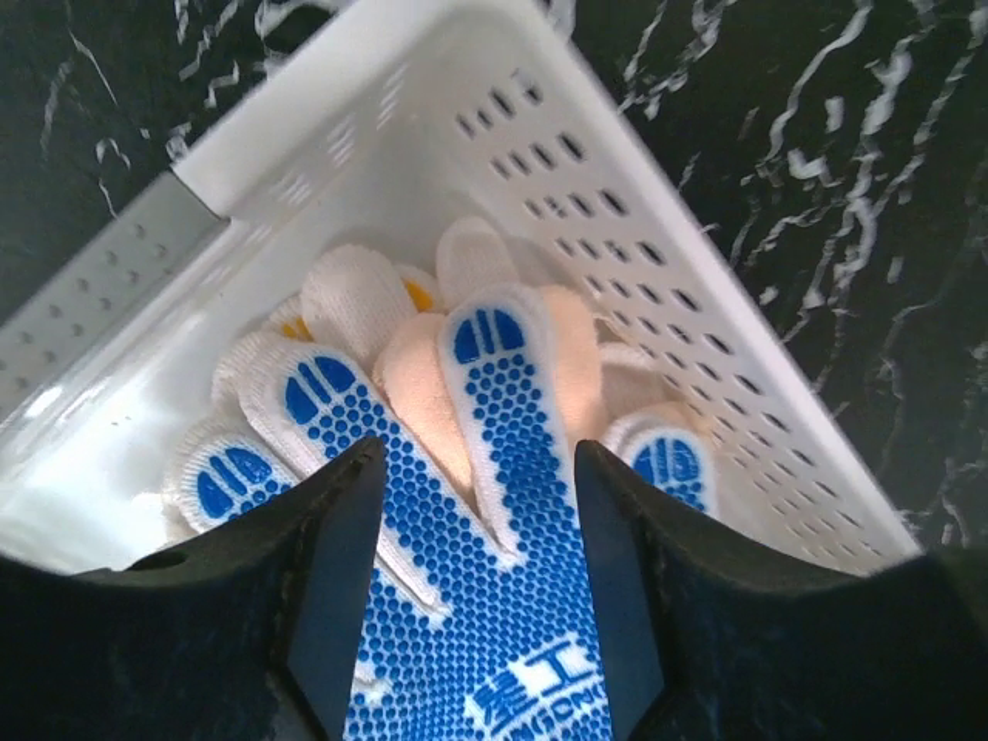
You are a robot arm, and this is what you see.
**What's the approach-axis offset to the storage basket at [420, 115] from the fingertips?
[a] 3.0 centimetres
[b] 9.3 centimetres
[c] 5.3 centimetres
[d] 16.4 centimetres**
b

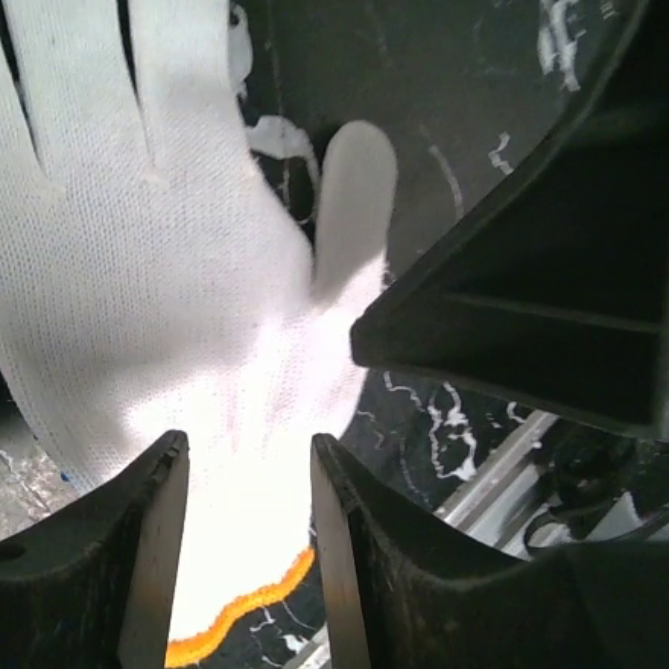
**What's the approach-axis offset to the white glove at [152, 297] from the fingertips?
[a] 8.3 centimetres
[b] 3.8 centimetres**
b

